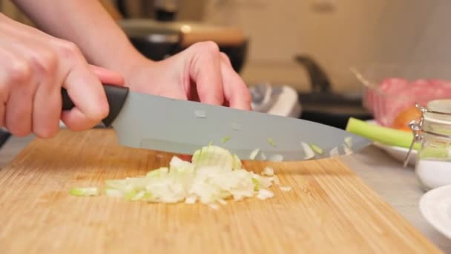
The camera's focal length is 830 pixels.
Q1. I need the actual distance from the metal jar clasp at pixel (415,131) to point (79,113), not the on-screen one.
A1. approx 28.3 centimetres

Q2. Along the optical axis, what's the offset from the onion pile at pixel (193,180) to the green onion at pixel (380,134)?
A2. The green onion at pixel (380,134) is 10.2 centimetres farther back.

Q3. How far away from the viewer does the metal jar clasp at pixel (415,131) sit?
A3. Somewhere near 70.7 centimetres.

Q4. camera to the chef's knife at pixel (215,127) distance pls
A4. About 70.4 centimetres from the camera.

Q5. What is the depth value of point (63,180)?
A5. Somewhere near 67.9 centimetres.

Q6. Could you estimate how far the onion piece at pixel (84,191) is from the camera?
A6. Close to 64.7 centimetres.

